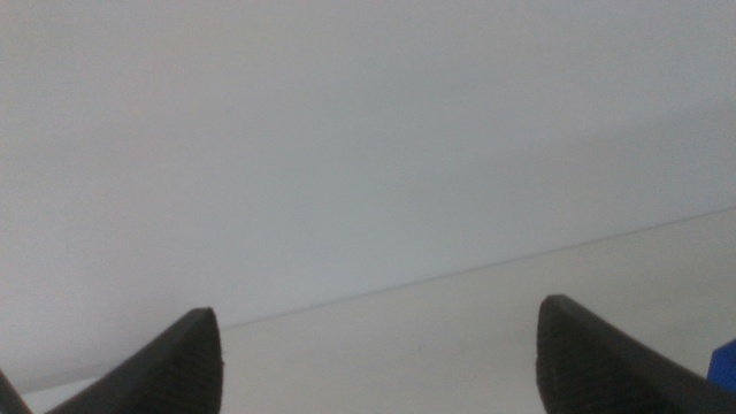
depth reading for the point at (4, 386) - 14.1 in
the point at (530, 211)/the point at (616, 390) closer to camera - The point at (616, 390)
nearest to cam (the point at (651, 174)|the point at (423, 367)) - The point at (423, 367)
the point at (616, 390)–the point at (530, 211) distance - 24.9 in
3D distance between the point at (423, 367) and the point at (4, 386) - 15.7 in
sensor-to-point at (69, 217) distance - 24.5 in
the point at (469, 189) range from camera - 26.3 in
